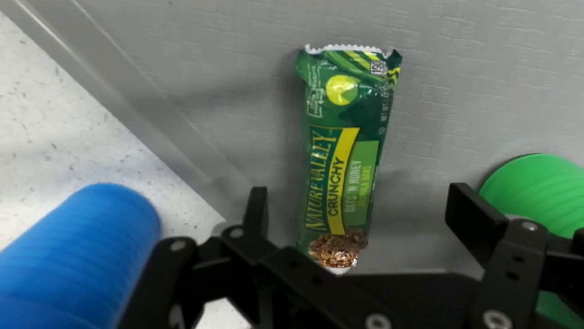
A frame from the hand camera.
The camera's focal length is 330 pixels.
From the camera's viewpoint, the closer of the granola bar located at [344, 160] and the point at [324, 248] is the granola bar located at [344, 160].
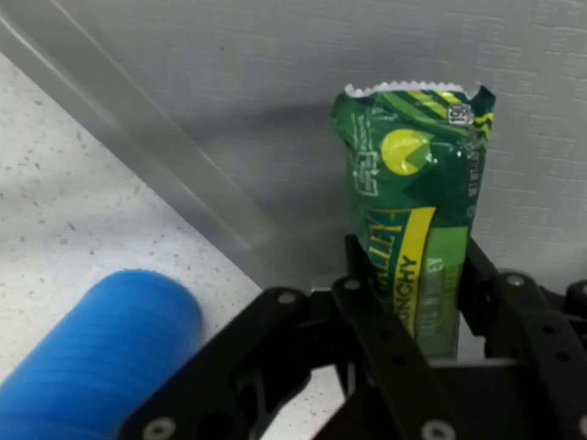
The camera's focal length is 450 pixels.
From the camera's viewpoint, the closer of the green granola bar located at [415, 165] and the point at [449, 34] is the green granola bar located at [415, 165].
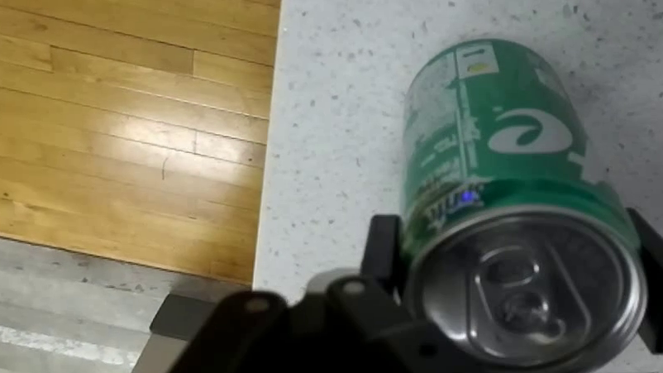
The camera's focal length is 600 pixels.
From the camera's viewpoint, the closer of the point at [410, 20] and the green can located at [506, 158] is the green can located at [506, 158].
